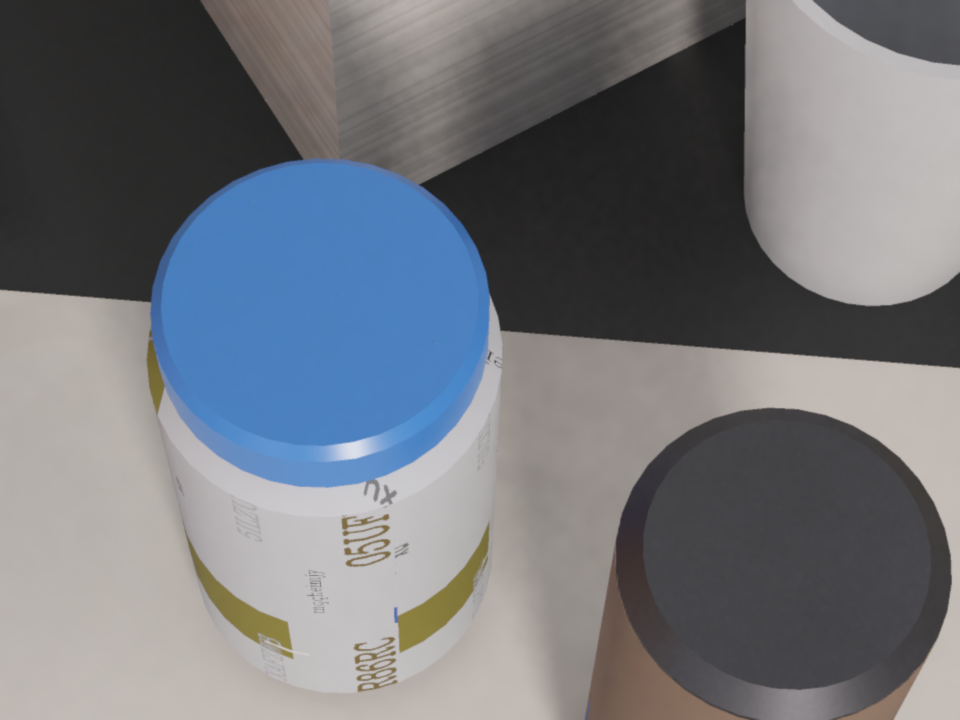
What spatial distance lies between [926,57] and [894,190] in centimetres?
7.2

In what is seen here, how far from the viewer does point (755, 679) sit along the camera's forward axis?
38.2 centimetres

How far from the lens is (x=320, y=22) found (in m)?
0.50

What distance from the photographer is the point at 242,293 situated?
16.60 inches

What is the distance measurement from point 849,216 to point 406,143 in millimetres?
100

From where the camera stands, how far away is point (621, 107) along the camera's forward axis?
581 mm

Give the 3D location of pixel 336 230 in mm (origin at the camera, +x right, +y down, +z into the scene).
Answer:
(-24, -22, 427)

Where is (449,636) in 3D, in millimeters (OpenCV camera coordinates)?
(-6, 56, 510)

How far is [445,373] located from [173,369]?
45mm

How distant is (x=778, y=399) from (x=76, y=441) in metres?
0.15

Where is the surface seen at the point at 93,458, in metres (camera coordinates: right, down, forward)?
(-0.083, 0.021, 0.541)

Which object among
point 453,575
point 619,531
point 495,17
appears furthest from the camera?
point 495,17

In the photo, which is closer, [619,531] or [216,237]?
[619,531]

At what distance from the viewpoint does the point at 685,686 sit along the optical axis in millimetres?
385

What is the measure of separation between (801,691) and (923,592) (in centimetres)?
2.5

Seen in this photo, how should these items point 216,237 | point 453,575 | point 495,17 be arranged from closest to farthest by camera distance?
point 216,237 → point 453,575 → point 495,17

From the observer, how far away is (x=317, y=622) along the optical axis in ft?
1.56

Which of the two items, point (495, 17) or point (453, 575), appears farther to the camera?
point (495, 17)

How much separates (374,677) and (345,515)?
0.09 metres

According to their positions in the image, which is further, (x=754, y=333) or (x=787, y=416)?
(x=754, y=333)

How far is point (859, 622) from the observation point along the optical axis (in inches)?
15.20

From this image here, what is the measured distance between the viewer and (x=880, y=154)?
487mm

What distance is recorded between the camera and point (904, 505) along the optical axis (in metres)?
0.40
